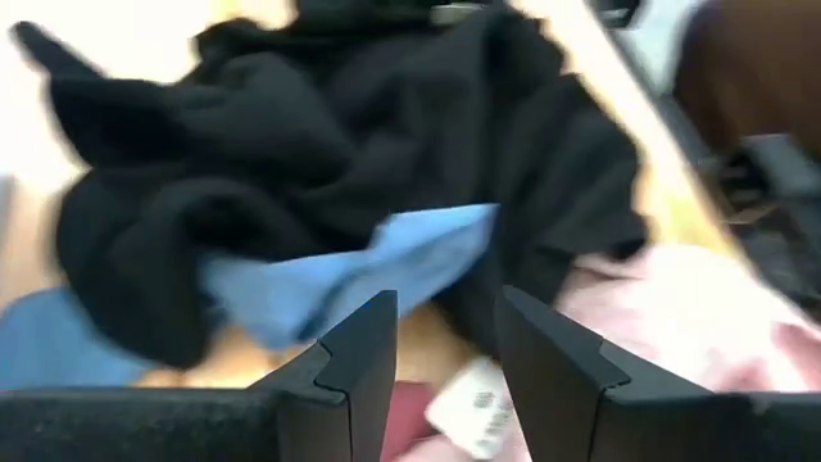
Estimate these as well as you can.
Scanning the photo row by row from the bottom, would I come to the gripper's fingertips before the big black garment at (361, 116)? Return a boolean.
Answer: True.
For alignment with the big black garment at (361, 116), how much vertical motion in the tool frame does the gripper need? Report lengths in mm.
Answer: 39 millimetres up.
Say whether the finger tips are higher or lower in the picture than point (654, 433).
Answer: Higher.
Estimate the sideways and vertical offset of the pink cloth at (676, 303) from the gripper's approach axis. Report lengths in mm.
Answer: 125 millimetres right, then 50 millimetres down.
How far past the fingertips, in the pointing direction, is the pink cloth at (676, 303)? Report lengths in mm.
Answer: Around 91 millimetres.
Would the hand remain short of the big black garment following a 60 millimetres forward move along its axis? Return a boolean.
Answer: True
